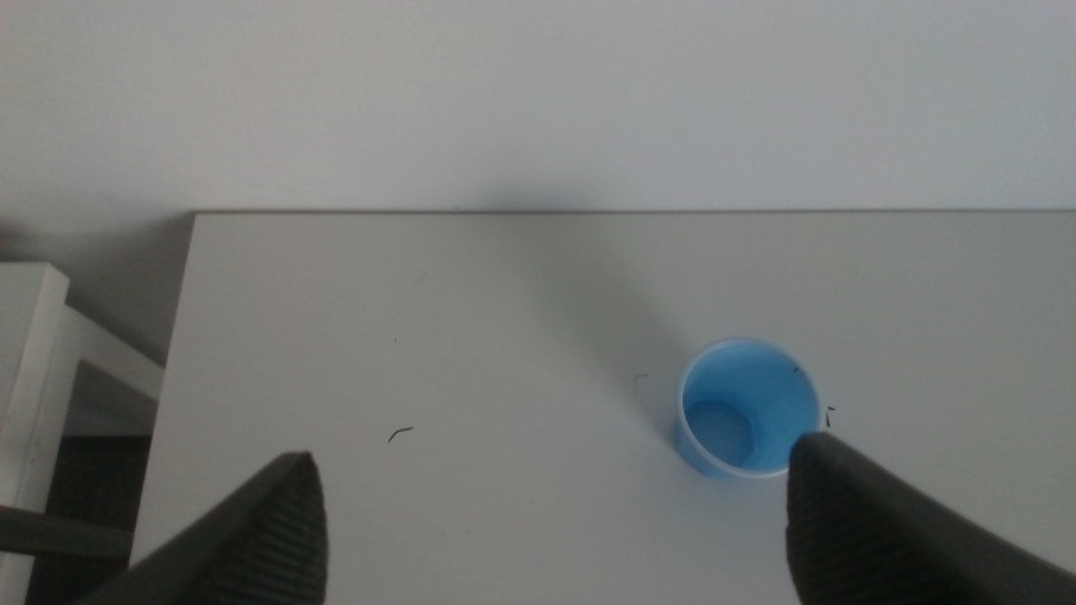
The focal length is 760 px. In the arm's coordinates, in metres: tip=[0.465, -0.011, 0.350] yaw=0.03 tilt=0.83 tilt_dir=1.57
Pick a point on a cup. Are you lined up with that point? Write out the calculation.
Cup: pixel (747, 409)
Where the gripper would land if lowered vertically: below the picture
Offset right in the picture ≈ 0.123 m
Offset up in the picture ≈ 0.108 m
Picture right, in the arm's axes = (cos(yaw), sin(yaw)) = (cos(0.03), sin(0.03)) = (1.000, 0.030)
Picture up, in the arm's axes = (-sin(yaw), cos(yaw)) = (-0.030, 1.000)
Move = offset right * picture right + offset up * picture up = 0.123 * (1.000, 0.030) + 0.108 * (-0.030, 1.000) = (0.120, 0.112) m
Goal = tip + move = (0.465, -0.011) + (0.120, 0.112) = (0.585, 0.101) m
Length of the move = sqrt(0.120^2 + 0.112^2) = 0.164 m
Lined up (within 0.02 m)? 0.164 >= 0.02, so no
